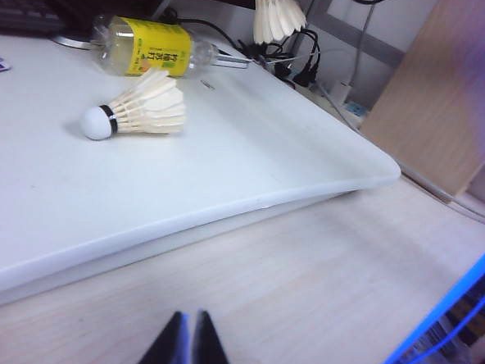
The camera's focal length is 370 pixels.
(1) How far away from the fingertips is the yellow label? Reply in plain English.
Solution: About 40.6 centimeters straight-line.
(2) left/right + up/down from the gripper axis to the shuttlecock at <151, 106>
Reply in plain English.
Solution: It's 6.2 centimeters left and 2.8 centimeters down in the gripper's frame.
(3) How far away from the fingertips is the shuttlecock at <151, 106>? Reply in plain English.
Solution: About 25.6 centimeters straight-line.
